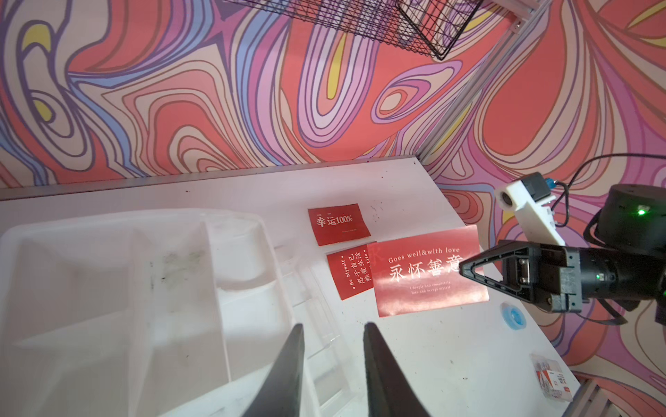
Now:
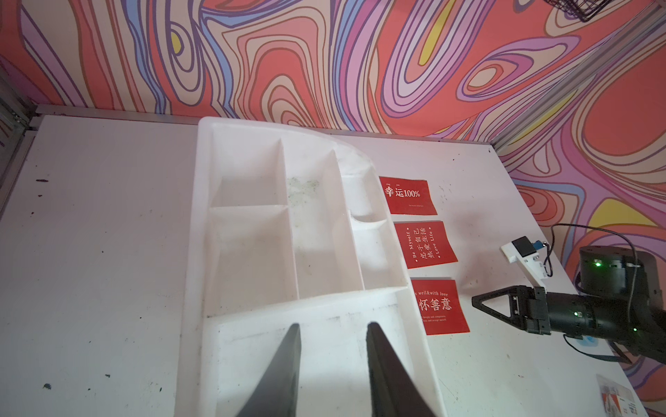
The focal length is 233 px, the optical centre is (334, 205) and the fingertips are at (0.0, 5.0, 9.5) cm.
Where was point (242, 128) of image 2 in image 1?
[70, 228]
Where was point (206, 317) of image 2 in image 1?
out of view
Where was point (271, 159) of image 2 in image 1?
[127, 248]
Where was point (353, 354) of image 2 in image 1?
out of view
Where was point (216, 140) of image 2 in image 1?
[36, 248]
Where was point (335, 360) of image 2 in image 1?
out of view
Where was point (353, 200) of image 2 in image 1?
[244, 263]
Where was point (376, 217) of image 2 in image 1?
[270, 277]
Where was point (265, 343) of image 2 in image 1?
out of view
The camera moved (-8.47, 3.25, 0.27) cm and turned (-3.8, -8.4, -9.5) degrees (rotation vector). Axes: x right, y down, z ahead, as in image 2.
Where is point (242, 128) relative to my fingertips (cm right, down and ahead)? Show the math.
Match in image 1: (70, 228)
Lens distortion: small
Corrected for the turn = (70, 228) rotated by (3.8, 8.4, 9.5) degrees = (138, 175)
Parallax in x = 138 - 242 = -104 px
Pixels from centre = 138 - 334 = -196 px
Depth = (focal length × move right - pixels from centre × move ahead) / parallax = (233 × (-8.47) - (-196) × 0.27) / (-104) = (-1973.51 - (-52.92)) / (-104) = -1920.59 / (-104) = 18.5 cm
Right of the camera ≈ -7.3 cm
Down from the camera ≈ -5.7 cm
From the fingertips = (right, down, depth) - fingertips = (-7.3, -5.7, 18.5) - (0.0, 5.0, 9.5) = (-7.3, -10.7, 9.0) cm
Between the fingers? no
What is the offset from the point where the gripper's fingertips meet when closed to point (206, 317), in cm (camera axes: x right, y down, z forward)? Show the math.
Match in image 1: out of view, so can't triangulate
Depth by eye ≈ 12.5 cm
Right of the camera ≈ -6.9 cm
Down from the camera ≈ 5.7 cm
From the fingertips = (right, down, depth) - fingertips = (-6.9, 5.7, 12.5) - (0.0, 5.0, 9.5) = (-6.9, 0.7, 3.0) cm
Between the fingers? no
